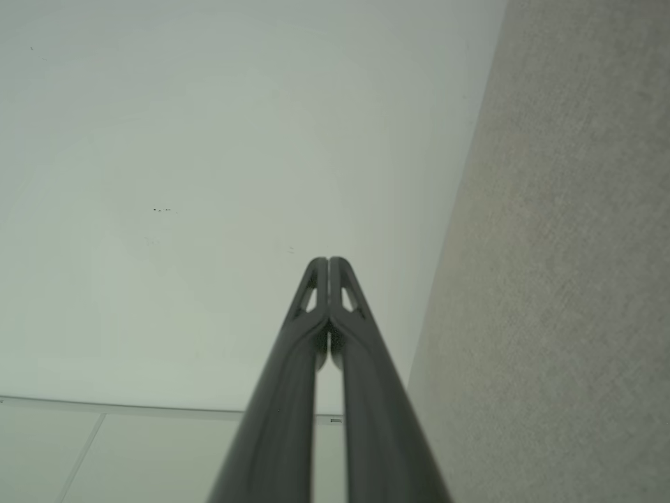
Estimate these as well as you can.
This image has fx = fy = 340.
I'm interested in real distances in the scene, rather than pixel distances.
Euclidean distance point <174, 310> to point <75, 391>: 51.1 centimeters.
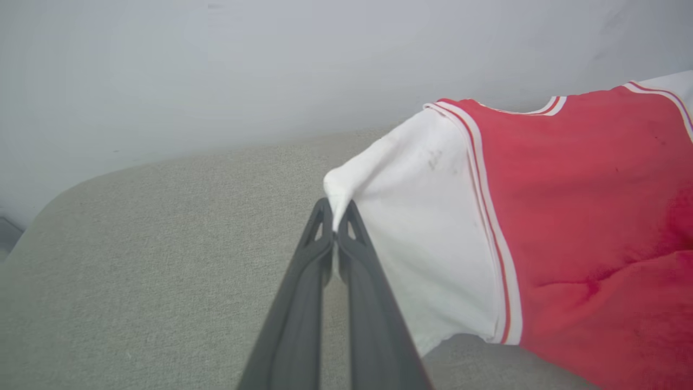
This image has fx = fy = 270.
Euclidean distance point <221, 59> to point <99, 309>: 39.0 centimeters.
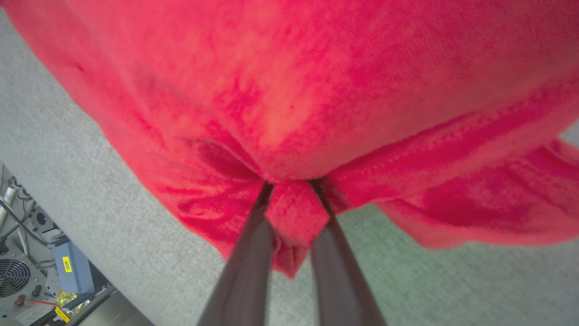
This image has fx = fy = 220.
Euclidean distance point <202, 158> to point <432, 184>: 9.0 centimeters.
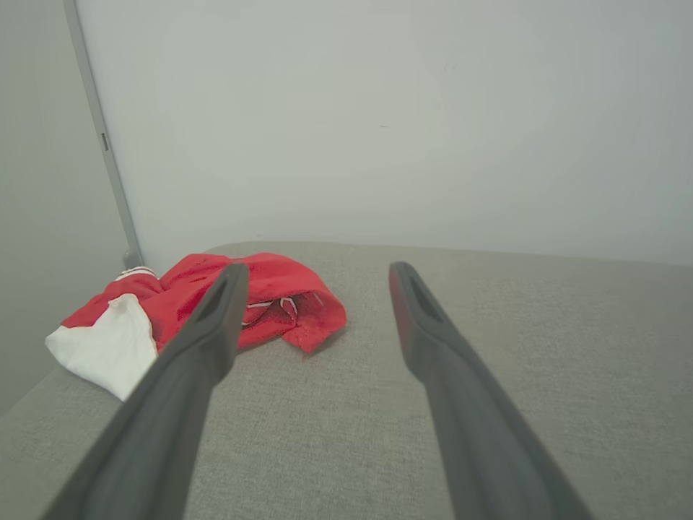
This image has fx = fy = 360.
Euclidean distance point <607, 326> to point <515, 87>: 40.9 centimeters.
